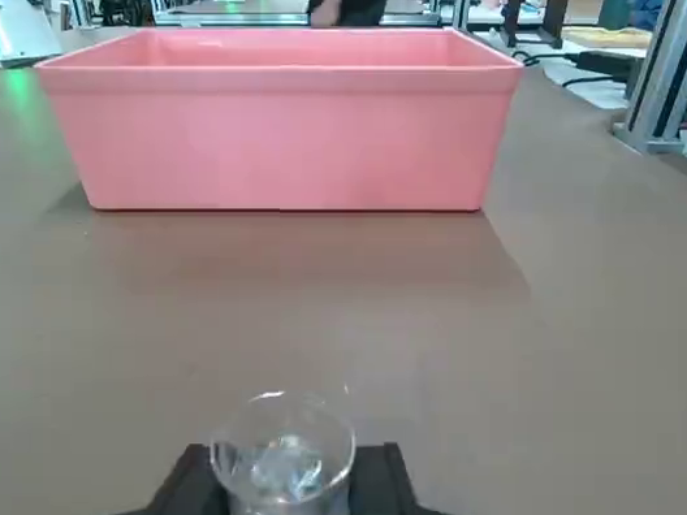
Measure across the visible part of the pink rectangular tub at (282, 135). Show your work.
Actual size ~ 30.1 cm
Edge pixels: (57, 118), (505, 120)
Apparent size = sqrt((505 - 57)**2 + (120 - 118)**2) = 448 px
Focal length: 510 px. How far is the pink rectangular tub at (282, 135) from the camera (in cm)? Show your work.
Distance from the camera = focal length * actual size / apparent size = 510 * 30.1 / 448 = 34.3 cm
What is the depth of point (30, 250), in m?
0.332
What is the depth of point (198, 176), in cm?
36.2
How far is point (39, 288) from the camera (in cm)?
29.4
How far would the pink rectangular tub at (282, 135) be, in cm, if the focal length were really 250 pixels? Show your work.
Distance from the camera = focal length * actual size / apparent size = 250 * 30.1 / 448 = 16.8 cm
